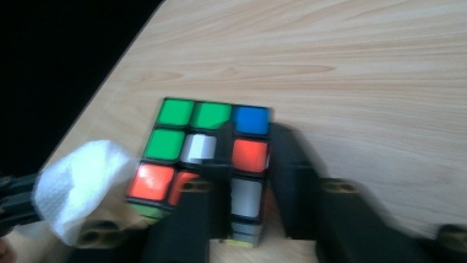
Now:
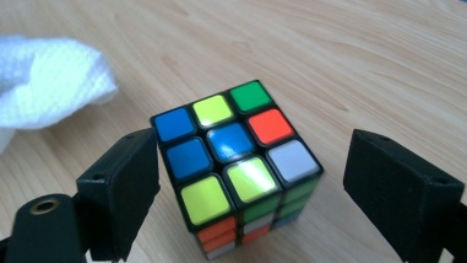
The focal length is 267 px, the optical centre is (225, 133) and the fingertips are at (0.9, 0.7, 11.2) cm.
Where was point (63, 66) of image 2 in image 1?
[89, 162]
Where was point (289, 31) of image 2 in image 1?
[260, 35]
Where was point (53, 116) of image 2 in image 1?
[94, 200]
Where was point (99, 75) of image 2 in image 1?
[115, 155]
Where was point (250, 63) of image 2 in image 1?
[238, 81]
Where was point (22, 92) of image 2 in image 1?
[73, 193]
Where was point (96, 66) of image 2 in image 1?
[110, 151]
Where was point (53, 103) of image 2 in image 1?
[91, 191]
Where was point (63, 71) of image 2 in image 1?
[90, 165]
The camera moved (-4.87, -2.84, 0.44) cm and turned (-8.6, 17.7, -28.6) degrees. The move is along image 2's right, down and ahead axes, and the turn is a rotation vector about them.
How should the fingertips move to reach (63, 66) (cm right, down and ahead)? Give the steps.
Same point in image 1: (89, 162)
Lens distortion: small
With the camera's turn undone = (89, 162) rotated by (8.6, -17.7, 28.6) degrees = (-24, 14)
Shift in x = -24 - 63 = -87 px
Pixels from centre = -24 - 225 = -249 px
Depth = (focal length * move right - pixels from centre * move ahead) / shift = (267 * (-4.87) - (-249) * 0.44) / (-87) = (-1300.29 - (-109.56)) / (-87) = -1190.73 / (-87) = 13.7 cm
Right of the camera = (x - centre x) * depth / focal length = (63 - 225) * 13.7 / 267 = -8.3 cm
Down from the camera = (y - centre y) * depth / focal length = (66 - 133) * 13.7 / 267 = -3.4 cm
From the fingertips = (right, down, depth) - fingertips = (-8.3, -3.4, 13.7) - (0.9, 0.7, 11.2) = (-9.2, -4.1, 2.5) cm
Is that point where the fingertips would close? no
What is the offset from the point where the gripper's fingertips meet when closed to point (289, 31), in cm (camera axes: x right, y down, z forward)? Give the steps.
Same point in image 1: (260, 35)
Lens distortion: small
With the camera's turn undone = (260, 35) rotated by (8.6, -17.7, 28.6) degrees = (235, 1)
Shift in x = 235 - 289 = -54 px
Pixels from centre = 235 - 225 = 10 px
Depth = (focal length * move right - pixels from centre * move ahead) / shift = (267 * (-4.87) - 10 * 0.44) / (-54) = (-1300.29 - 4.4) / (-54) = -1304.69 / (-54) = 24.2 cm
Right of the camera: about 5.9 cm
Down from the camera: about -9.3 cm
From the fingertips = (right, down, depth) - fingertips = (5.9, -9.3, 24.2) - (0.9, 0.7, 11.2) = (5.0, -10.0, 13.0) cm
Is that point where the fingertips would close? no
